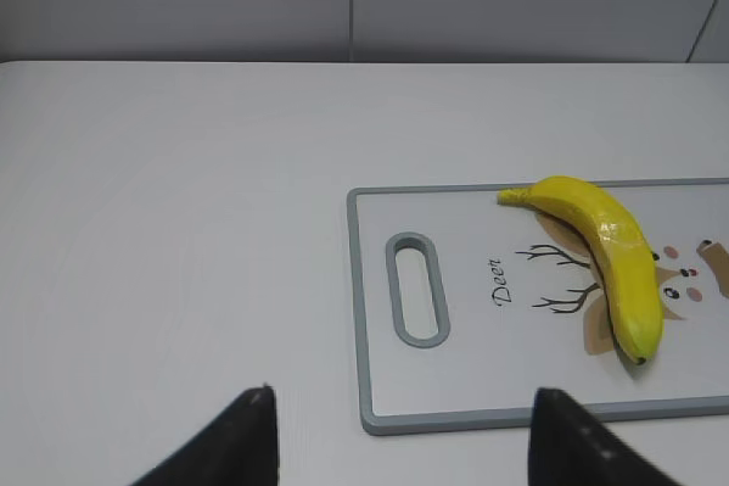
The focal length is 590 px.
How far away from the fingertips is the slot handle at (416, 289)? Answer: 33.6 cm
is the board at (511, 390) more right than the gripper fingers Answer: yes
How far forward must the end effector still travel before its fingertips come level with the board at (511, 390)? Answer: 24.2 cm
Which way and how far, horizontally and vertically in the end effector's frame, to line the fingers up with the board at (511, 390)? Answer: right: 7.6 cm and down: 13.8 cm
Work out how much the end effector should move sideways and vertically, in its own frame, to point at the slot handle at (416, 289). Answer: right: 1.5 cm and down: 9.8 cm
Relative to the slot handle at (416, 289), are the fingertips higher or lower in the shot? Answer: lower
